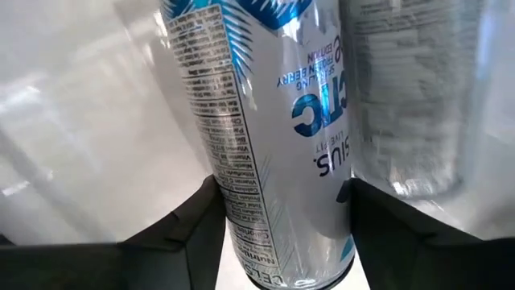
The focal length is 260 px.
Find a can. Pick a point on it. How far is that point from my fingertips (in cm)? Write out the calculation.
Where the fingertips would meet: pixel (287, 189), depth ≈ 10.9 cm
Can: pixel (256, 48), depth ≈ 6.4 cm
Forward = object depth - fingertip depth = 6.4 - 10.9 = -4.5 cm
Right of the fingertips ≈ -1.2 cm
Down from the fingertips ≈ -4.2 cm
Total distance = sqrt(forward^2 + right^2 + down^2) = sqrt((-4.5)^2 + (-1.2)^2 + (-4.2)^2) = 6.3 cm
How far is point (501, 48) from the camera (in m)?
0.15
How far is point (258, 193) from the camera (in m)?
0.08
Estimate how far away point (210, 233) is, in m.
0.08
